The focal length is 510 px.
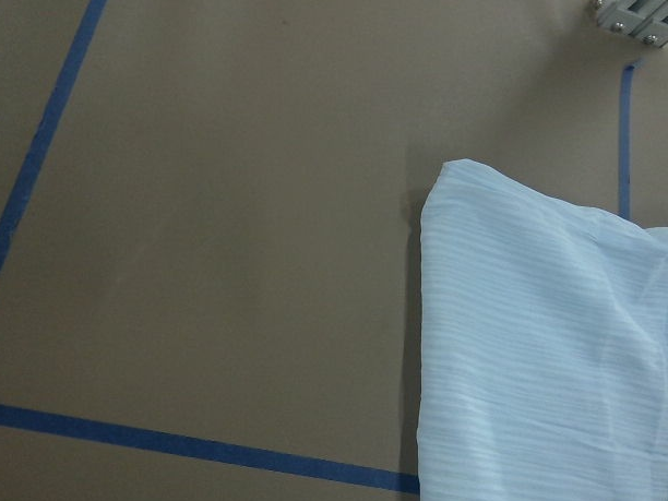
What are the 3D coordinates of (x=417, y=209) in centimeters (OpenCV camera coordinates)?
(5.6, -2.8, 34.1)

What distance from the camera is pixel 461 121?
366 millimetres

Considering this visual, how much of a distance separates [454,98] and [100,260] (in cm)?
26.1

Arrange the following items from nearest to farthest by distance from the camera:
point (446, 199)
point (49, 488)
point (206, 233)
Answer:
point (49, 488), point (206, 233), point (446, 199)

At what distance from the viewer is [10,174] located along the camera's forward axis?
28.8 centimetres

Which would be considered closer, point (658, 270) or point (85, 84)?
point (85, 84)

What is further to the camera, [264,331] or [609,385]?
[609,385]

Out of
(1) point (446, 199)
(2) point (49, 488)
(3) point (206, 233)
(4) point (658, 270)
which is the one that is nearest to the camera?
(2) point (49, 488)

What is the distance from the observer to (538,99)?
387mm

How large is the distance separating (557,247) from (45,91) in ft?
1.095

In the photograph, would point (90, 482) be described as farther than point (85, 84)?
No

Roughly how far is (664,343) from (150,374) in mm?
339

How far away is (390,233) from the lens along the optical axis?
0.331 metres

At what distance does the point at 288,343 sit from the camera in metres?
0.295

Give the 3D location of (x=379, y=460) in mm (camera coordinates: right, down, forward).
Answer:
(26, 119, 287)

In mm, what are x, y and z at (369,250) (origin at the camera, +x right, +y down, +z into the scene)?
(23, 0, 324)

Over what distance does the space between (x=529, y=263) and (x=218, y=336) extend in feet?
0.662

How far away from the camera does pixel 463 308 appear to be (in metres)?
0.314

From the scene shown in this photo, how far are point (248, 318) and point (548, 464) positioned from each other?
0.666ft

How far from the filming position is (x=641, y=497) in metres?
0.314

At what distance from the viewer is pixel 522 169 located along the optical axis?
14.47 inches

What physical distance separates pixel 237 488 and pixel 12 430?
0.383 feet

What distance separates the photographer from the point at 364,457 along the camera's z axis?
0.286 metres
